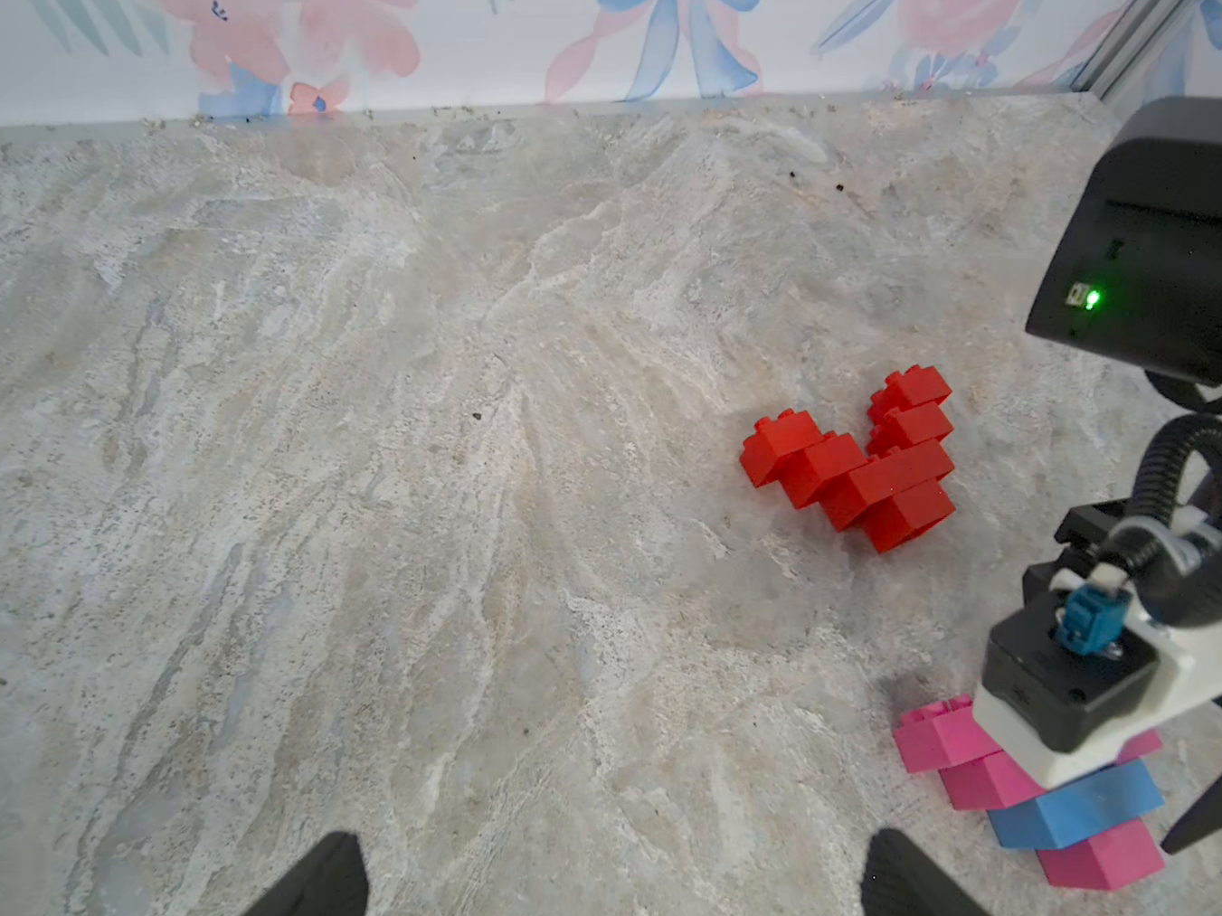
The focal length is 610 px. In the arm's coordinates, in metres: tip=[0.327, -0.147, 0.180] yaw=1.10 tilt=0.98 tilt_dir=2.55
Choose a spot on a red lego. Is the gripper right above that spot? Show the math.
Red lego: pixel (851, 463)
Spot straight below the gripper: (542, 861)
Error right in the image ≈ 0.150 m
Error up in the image ≈ 0.169 m
Image right, in the arm's axes = (cos(yaw), sin(yaw)) = (cos(1.10), sin(1.10)) = (0.454, 0.891)
Image up, in the arm's axes = (-sin(yaw), cos(yaw)) = (-0.891, 0.454)
Move = error right * image right + error up * image up = 0.150 * (0.454, 0.891) + 0.169 * (-0.891, 0.454) = (-0.082, 0.210) m
New position = tip + move = (0.327, -0.147) + (-0.082, 0.210) = (0.245, 0.063) m
Length of the move = sqrt((-0.082)^2 + 0.210^2) = 0.225 m
Lined up (within 0.02 m)? 0.225 >= 0.02, so no
